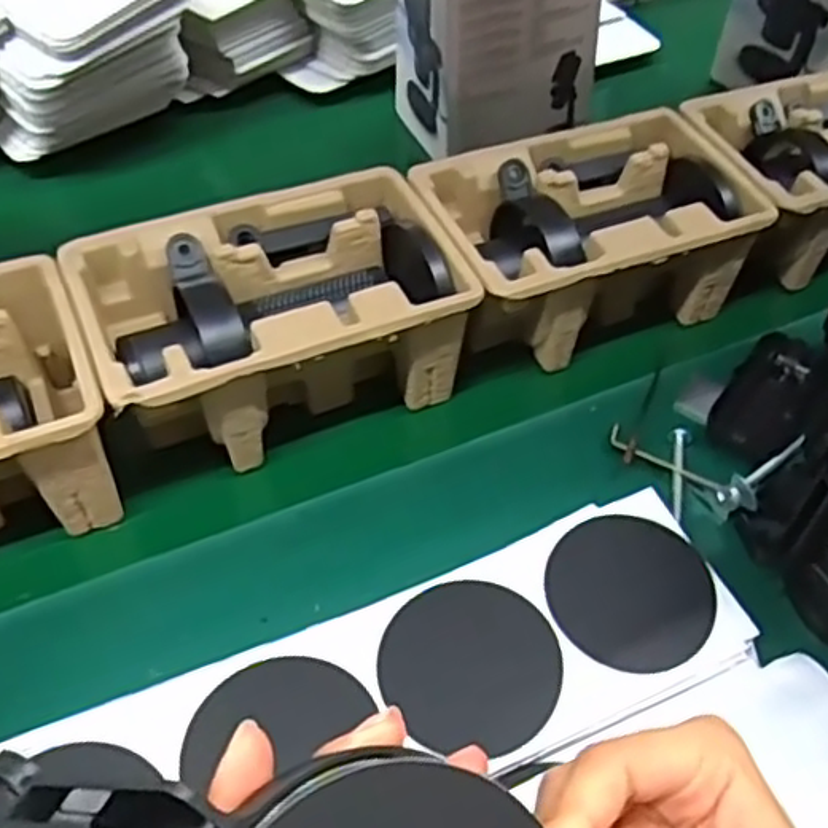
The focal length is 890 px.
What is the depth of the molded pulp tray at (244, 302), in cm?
58.7
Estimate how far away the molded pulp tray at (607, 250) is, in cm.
66.0
